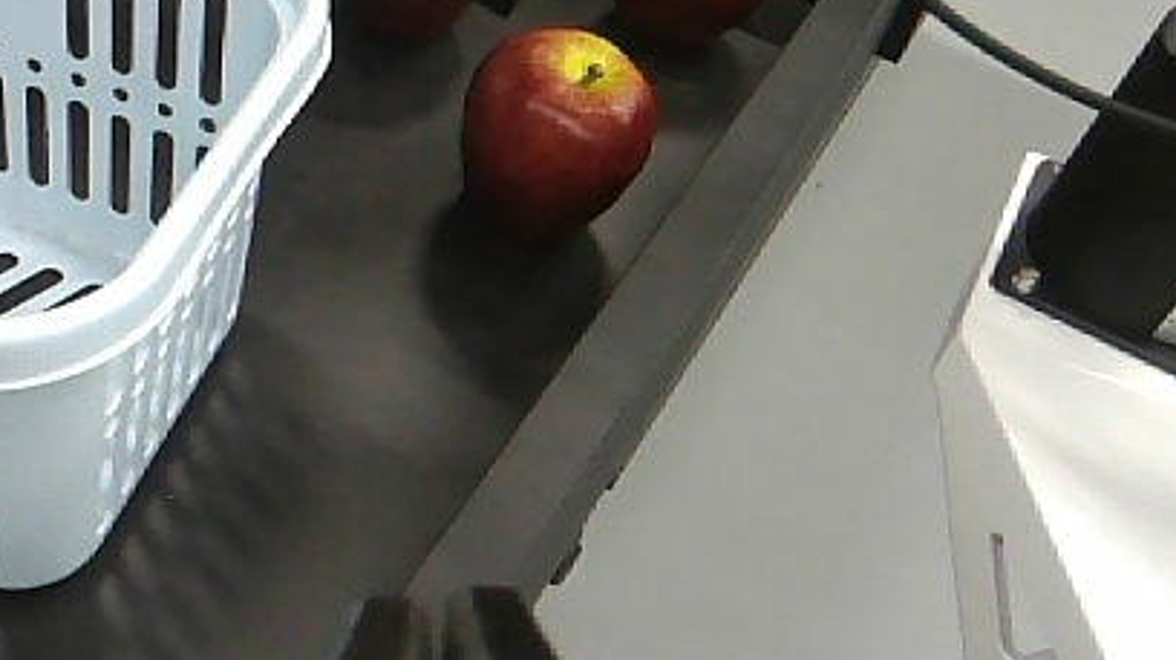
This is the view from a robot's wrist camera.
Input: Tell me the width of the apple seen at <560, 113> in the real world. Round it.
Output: About 0.08 meters.
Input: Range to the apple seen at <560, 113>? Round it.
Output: About 0.53 meters.
